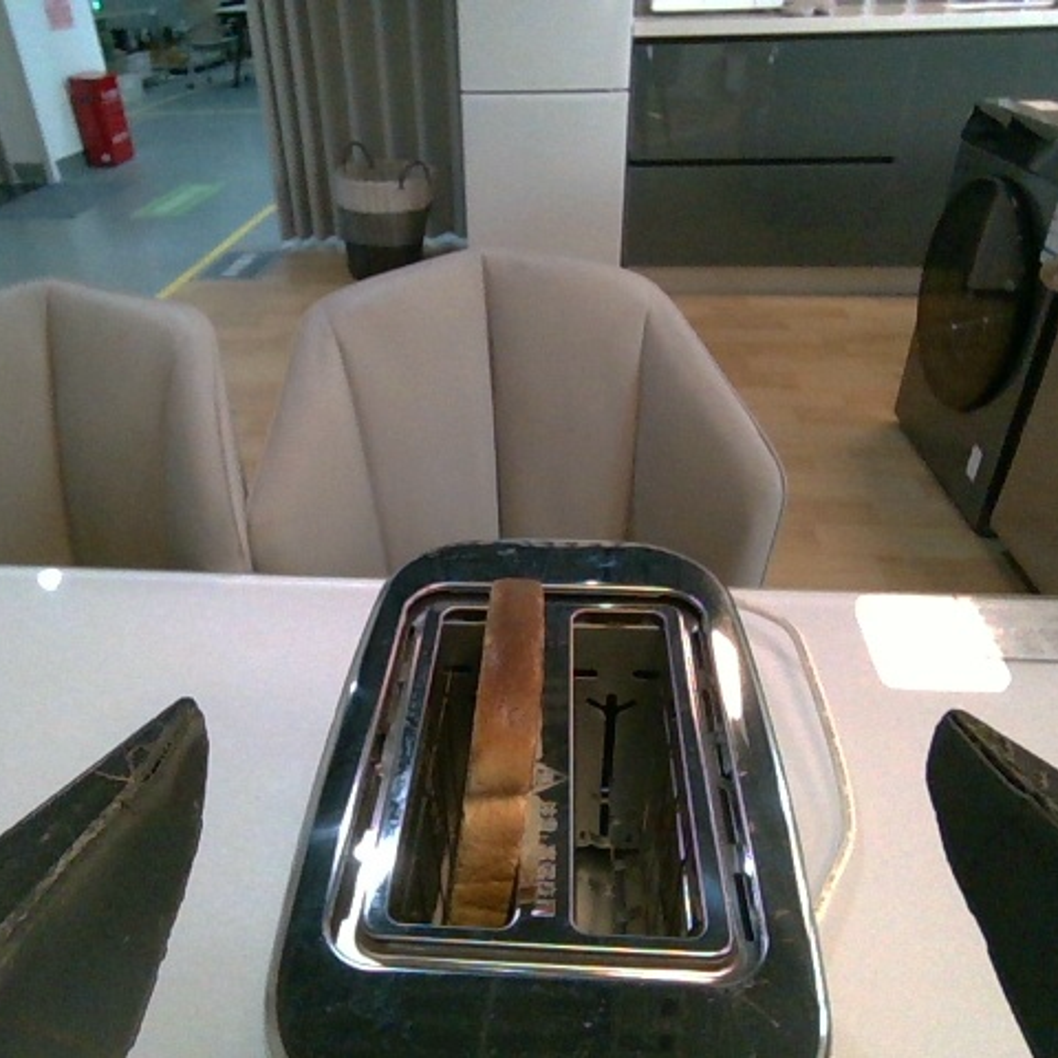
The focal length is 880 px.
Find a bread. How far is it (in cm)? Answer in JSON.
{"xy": [499, 739], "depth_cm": 25.5}
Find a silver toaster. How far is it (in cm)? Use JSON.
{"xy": [549, 796], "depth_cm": 27.8}
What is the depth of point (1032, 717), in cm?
56.9
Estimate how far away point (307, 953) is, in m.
0.238
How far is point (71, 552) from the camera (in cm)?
88.0
